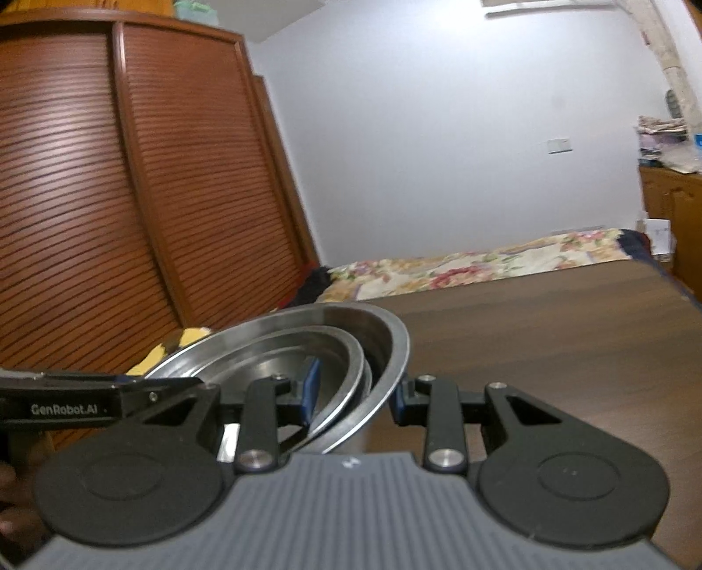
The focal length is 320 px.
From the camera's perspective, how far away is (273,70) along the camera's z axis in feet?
7.177

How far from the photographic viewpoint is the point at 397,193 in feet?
7.259

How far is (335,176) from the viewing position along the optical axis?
7.696 ft

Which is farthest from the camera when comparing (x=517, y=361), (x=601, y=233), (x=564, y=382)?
(x=601, y=233)

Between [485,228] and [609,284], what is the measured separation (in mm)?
1874

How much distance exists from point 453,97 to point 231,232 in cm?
165.6

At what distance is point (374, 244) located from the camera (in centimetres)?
242.8

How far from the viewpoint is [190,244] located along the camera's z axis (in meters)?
0.996

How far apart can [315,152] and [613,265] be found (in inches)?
91.44

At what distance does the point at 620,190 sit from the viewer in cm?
153.6

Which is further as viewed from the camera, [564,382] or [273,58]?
[273,58]

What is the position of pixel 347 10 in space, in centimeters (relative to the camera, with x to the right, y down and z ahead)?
(-5.0, -209.4, 177.2)

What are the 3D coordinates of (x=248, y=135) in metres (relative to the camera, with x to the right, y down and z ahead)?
(-0.475, -0.687, 1.296)

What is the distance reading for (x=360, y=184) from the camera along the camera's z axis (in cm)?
229.1

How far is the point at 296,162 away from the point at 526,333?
245.7 cm

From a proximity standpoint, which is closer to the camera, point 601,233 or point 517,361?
point 517,361

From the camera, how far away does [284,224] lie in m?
1.476
